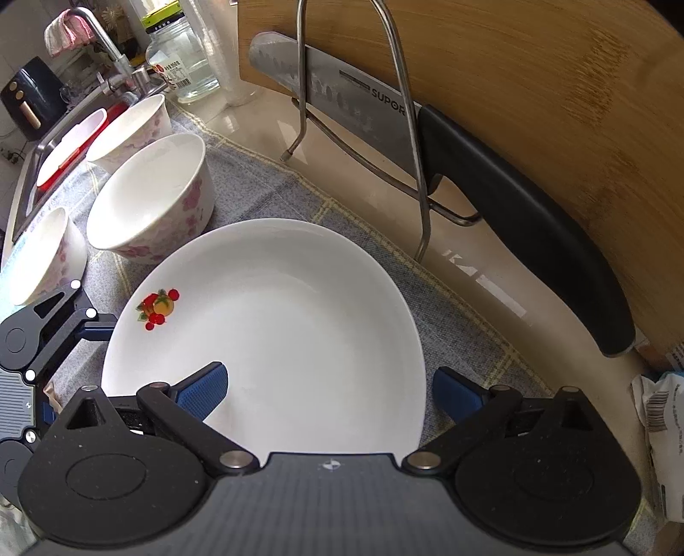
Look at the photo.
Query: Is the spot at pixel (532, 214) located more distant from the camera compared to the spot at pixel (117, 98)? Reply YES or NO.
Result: NO
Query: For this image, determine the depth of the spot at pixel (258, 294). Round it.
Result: 0.18 m
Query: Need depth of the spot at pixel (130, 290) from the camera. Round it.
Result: 0.22 m
